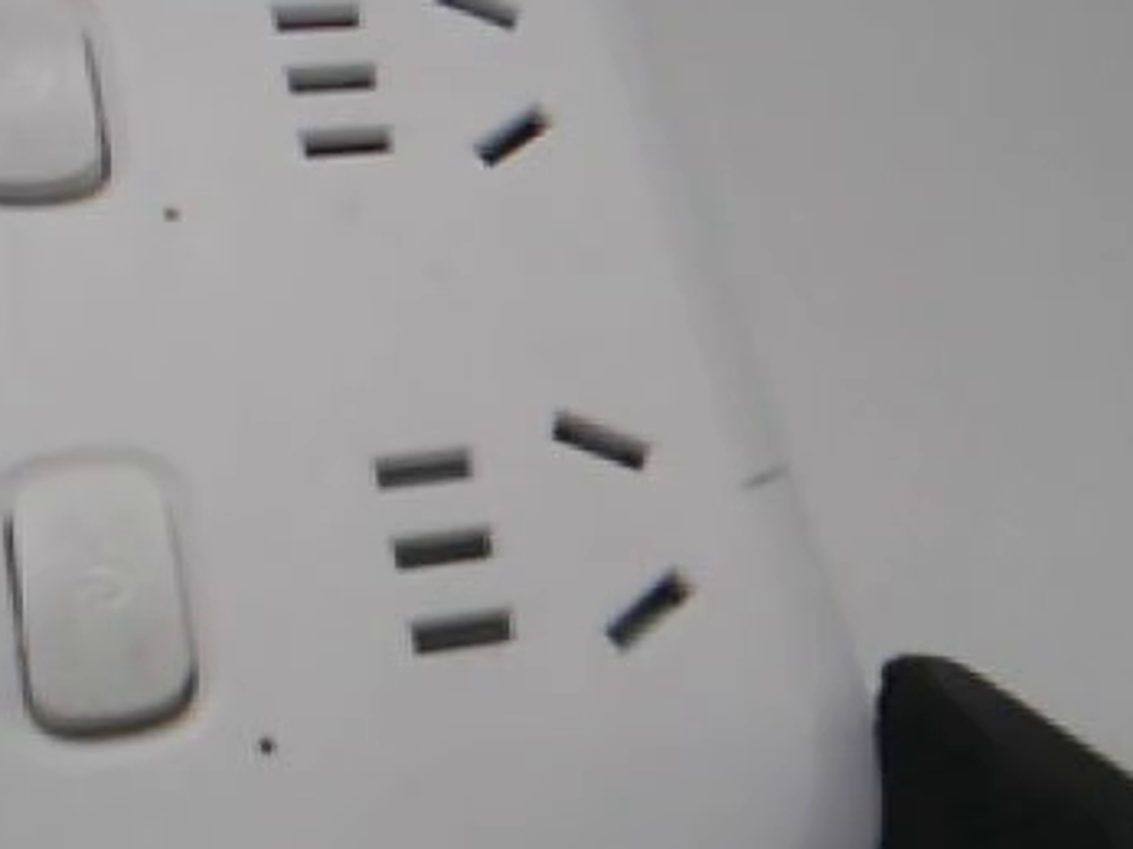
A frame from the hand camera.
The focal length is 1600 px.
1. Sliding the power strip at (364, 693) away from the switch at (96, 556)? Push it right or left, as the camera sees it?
right
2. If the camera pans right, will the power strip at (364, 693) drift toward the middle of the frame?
no
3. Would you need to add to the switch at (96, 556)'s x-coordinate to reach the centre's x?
yes
